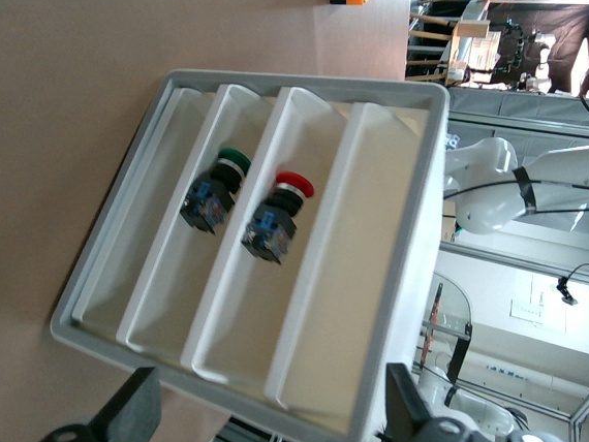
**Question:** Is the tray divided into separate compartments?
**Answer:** Yes, it is.

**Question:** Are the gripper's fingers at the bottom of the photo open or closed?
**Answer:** The gripper is open, with its two fingers spread wide apart.

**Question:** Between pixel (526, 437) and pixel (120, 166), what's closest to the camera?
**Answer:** Pretty sure it's pixel (526, 437).

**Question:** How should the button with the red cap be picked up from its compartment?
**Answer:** Grip it gently by its dark body, keeping clear of the dividers and not pressing the cap.

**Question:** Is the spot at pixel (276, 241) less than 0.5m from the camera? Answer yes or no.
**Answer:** Yes.

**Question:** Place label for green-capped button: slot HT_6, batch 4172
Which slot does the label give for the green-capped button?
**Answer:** HT_6

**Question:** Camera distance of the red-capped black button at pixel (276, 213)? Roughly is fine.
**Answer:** Estimated at 0.34m.

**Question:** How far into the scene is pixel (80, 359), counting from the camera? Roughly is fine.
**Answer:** I'd say 0.40m.

